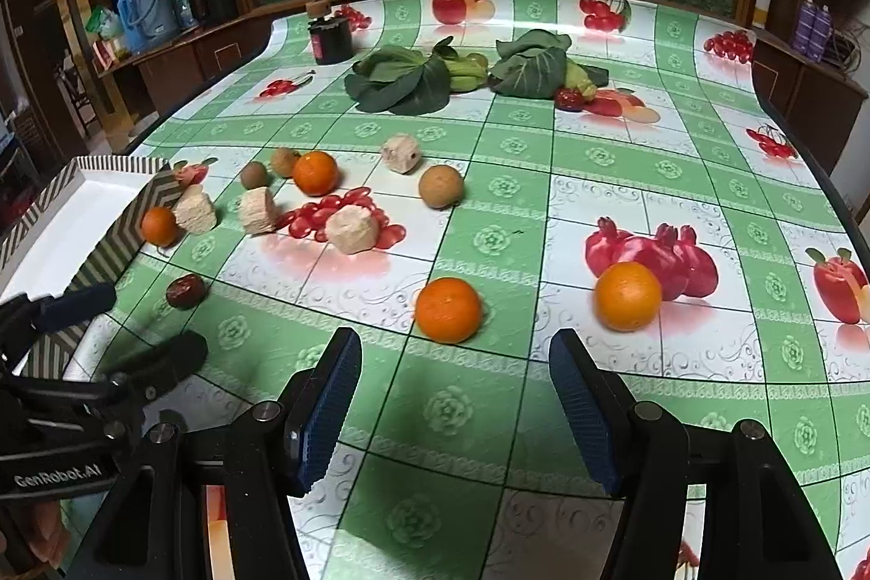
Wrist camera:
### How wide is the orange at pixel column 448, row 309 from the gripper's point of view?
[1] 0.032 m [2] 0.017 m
1

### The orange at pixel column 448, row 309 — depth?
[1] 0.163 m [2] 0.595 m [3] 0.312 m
1

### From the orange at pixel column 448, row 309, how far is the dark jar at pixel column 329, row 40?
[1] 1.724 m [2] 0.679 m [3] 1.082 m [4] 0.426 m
4

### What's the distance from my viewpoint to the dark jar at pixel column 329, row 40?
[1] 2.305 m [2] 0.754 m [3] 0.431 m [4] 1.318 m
3

